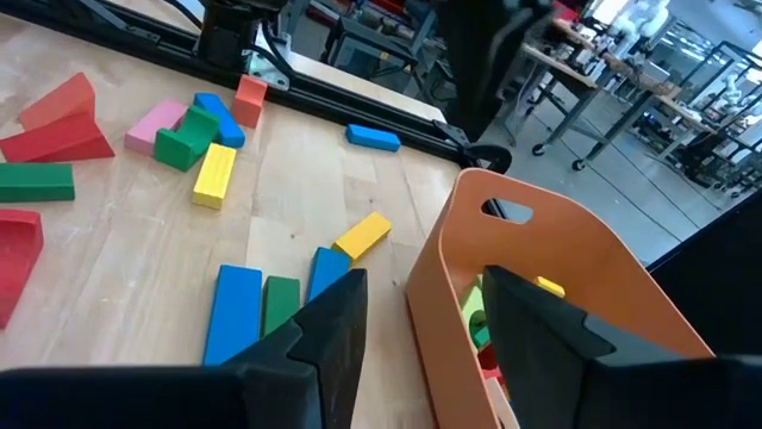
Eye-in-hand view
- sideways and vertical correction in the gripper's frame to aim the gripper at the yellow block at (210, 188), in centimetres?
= left 15, then down 3
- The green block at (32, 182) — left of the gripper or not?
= yes
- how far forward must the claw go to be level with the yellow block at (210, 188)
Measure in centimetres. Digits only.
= 20
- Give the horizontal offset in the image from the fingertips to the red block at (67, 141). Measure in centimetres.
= left 25
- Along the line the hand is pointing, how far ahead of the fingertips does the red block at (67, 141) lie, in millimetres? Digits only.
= 189
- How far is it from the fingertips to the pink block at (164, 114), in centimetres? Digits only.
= 34
